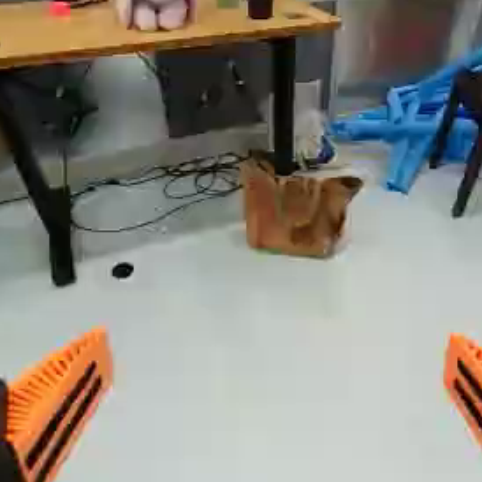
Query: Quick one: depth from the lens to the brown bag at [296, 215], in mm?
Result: The depth is 1398 millimetres.
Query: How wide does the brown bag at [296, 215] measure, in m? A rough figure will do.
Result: 0.35 metres
